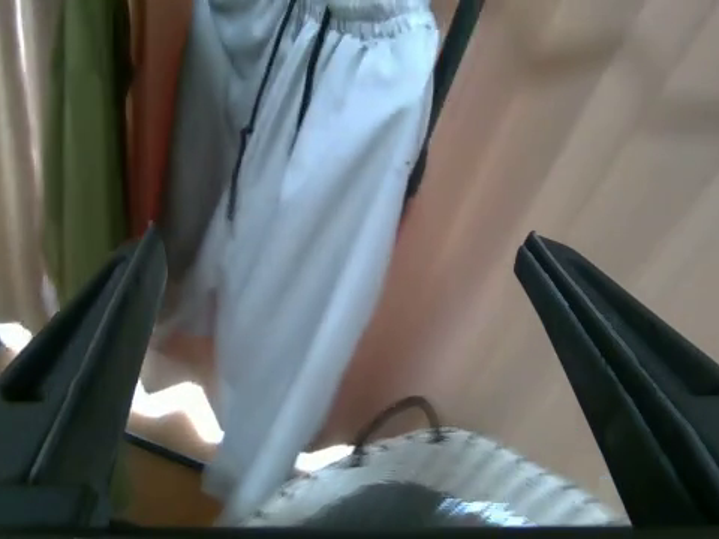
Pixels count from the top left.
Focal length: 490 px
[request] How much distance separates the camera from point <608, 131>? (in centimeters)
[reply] 66 cm.
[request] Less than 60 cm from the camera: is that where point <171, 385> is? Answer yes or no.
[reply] No.
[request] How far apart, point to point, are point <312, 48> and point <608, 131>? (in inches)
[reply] 18 in.
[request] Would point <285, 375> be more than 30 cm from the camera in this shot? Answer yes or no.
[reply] Yes.
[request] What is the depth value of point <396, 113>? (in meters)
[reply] 0.35 m.
